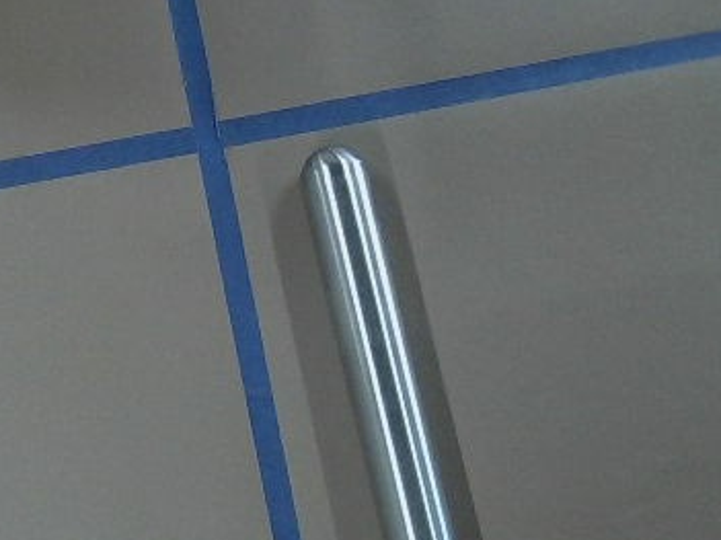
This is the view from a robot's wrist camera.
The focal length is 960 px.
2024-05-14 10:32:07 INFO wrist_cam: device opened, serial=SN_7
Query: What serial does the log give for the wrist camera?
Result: SN_7
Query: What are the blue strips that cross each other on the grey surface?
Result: They are strips of blue tape.
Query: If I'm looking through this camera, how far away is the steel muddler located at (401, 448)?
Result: 33.1 centimetres
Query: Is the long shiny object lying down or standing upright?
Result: Lying down
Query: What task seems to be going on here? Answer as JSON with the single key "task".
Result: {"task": "probably picking up or placing a metal rod"}
